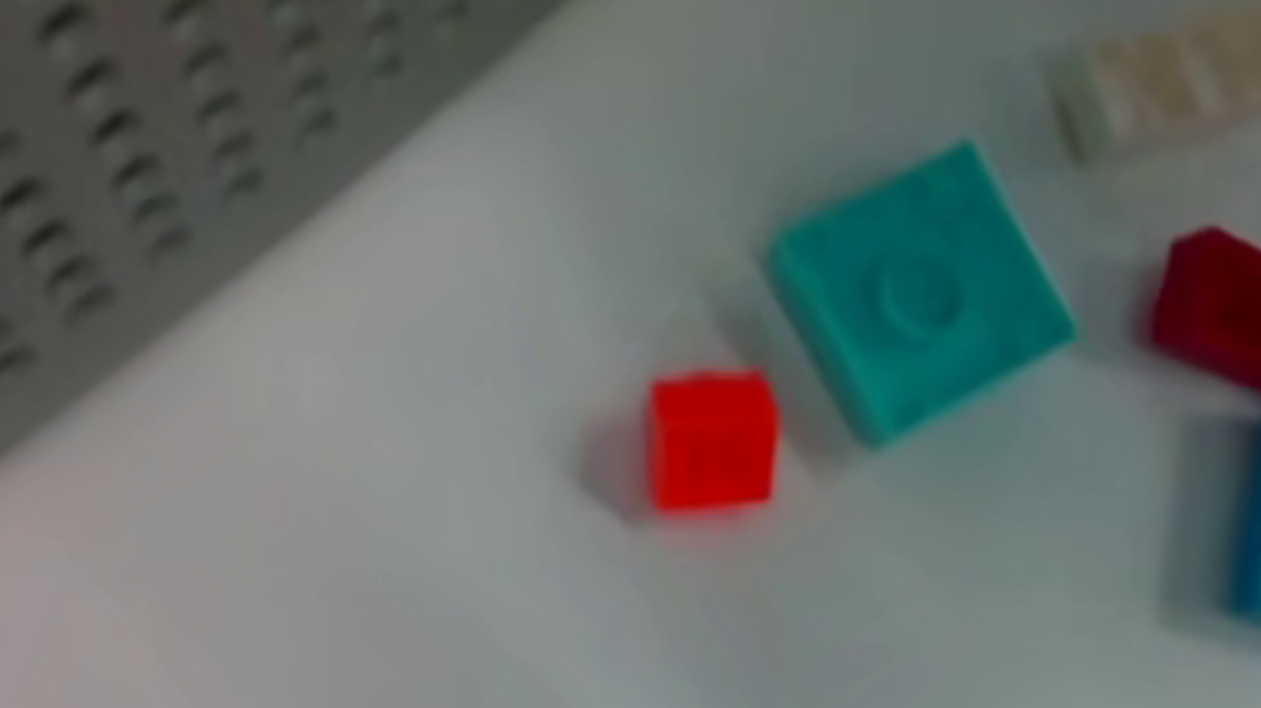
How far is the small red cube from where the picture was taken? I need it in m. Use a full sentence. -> The camera's distance to the small red cube comes out to 0.217 metres.
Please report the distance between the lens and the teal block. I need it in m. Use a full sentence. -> The teal block has a depth from the camera of 0.230 metres.
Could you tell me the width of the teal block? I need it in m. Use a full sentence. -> Width-wise, the teal block comes in at 0.035 metres.
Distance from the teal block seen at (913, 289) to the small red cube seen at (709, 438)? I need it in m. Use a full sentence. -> The distance of the small red cube from the teal block is about 0.037 metres.
